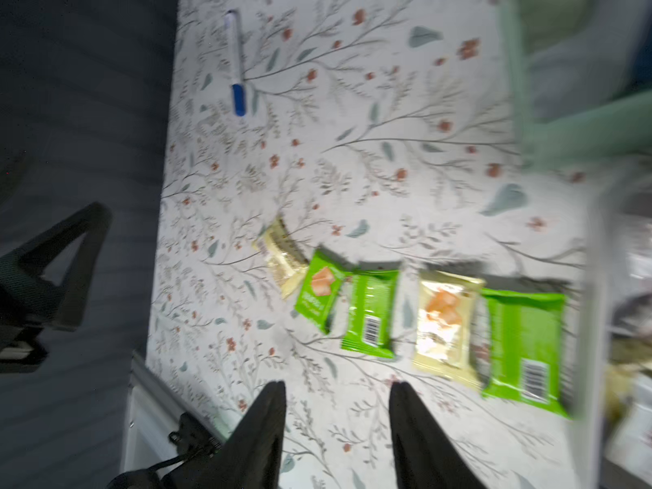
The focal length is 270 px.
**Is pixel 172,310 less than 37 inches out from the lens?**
Yes

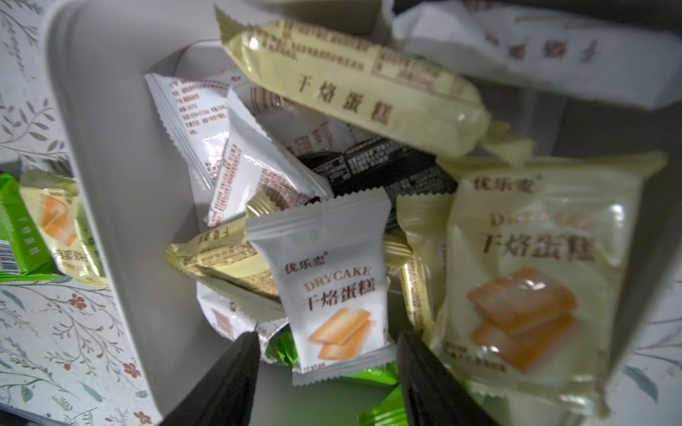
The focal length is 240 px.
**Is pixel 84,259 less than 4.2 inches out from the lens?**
No

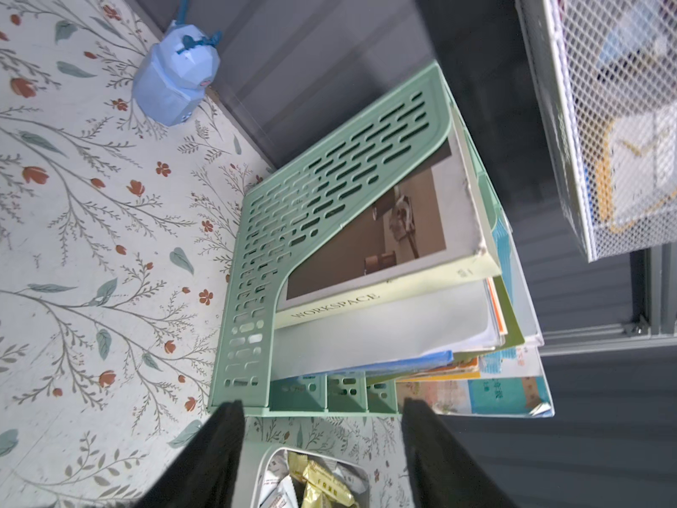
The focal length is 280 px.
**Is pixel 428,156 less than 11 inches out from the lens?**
Yes

